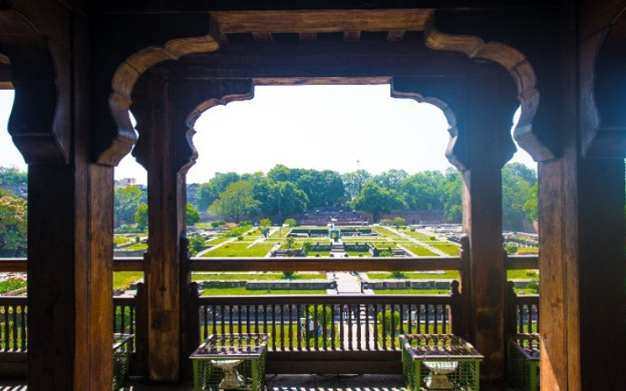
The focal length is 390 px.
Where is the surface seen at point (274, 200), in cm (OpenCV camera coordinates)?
(-399, 49, 4077)

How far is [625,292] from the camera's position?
79.6 inches

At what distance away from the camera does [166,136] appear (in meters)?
4.57

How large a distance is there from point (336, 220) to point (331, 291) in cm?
3021

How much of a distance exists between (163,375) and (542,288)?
4102 millimetres

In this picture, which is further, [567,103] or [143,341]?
[143,341]

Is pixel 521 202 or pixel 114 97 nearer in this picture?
pixel 114 97

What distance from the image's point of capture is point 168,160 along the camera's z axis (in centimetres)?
458

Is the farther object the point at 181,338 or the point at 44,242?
the point at 181,338

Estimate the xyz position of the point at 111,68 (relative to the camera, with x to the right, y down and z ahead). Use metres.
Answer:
(-1.17, -0.74, 2.27)

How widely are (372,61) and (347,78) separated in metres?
0.33

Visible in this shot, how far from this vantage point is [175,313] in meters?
4.56

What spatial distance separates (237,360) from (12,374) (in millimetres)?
2865

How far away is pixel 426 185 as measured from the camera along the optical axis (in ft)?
136

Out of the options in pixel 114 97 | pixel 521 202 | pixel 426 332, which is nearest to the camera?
pixel 114 97

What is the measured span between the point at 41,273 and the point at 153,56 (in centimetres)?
138

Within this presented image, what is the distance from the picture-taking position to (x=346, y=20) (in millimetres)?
2334

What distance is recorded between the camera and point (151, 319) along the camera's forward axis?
14.9 feet

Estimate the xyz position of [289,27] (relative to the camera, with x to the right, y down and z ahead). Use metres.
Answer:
(-0.15, -1.06, 2.44)

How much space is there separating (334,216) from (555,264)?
47694 millimetres

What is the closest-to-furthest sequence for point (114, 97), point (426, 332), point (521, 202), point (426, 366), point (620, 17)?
point (620, 17)
point (114, 97)
point (426, 366)
point (426, 332)
point (521, 202)

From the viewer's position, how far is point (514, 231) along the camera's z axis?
28.7 feet

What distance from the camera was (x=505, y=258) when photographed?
450 cm
